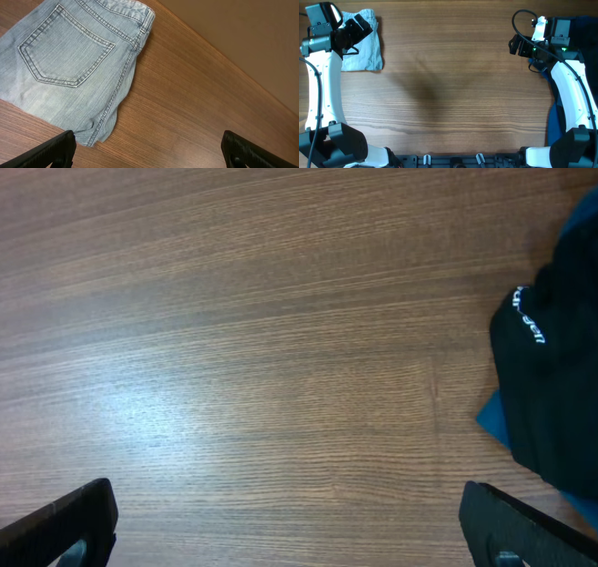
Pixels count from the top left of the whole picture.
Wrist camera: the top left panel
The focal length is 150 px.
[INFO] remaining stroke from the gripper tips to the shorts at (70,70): 7.3 inches.
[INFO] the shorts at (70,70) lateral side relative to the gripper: Left.
